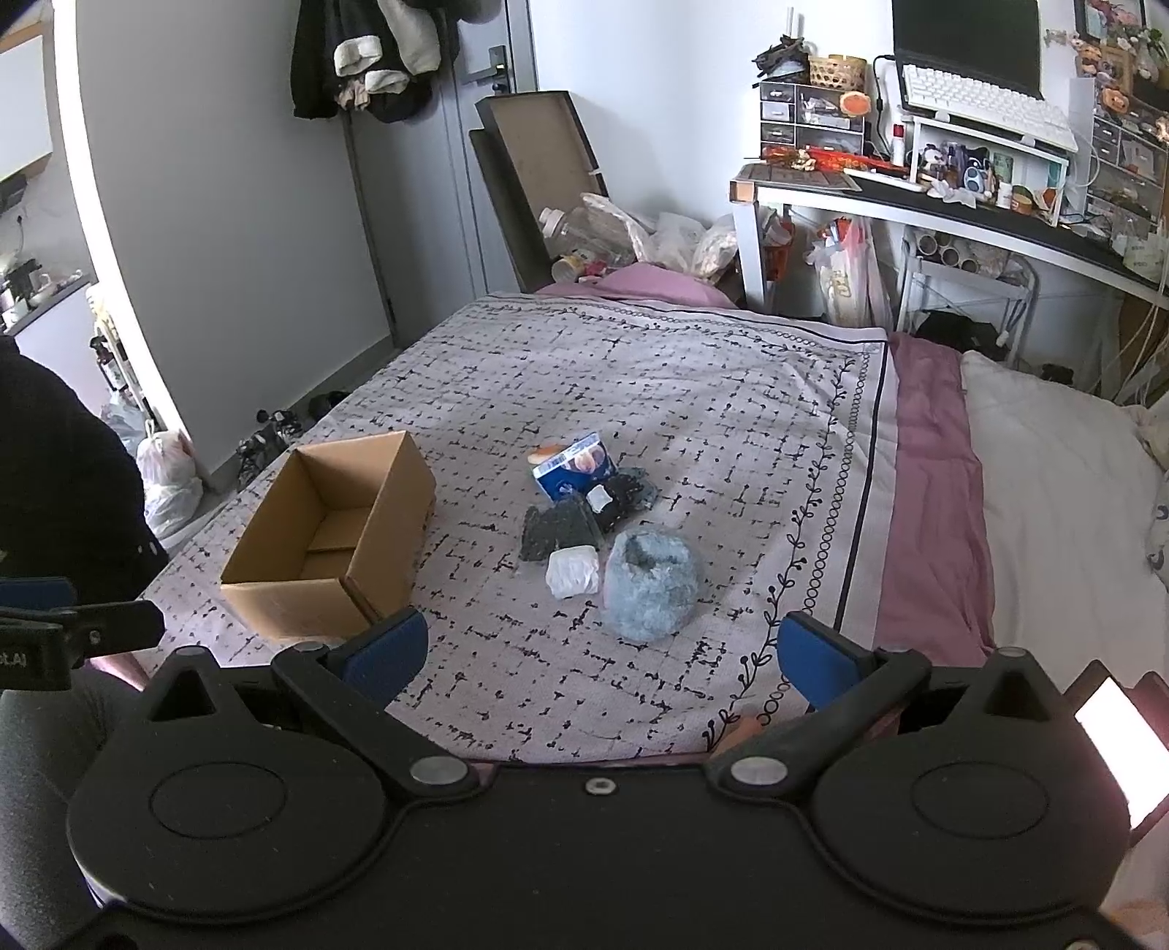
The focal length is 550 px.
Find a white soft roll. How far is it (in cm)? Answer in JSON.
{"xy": [574, 573], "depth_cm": 44.5}
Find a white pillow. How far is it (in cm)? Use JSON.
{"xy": [1059, 498], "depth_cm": 48.2}
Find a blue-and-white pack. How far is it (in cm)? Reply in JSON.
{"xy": [574, 468], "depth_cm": 51.7}
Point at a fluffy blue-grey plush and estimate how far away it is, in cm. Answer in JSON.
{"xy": [649, 584], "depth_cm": 39.1}
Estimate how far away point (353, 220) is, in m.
1.634
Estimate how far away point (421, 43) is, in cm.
106.9
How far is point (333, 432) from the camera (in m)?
0.712
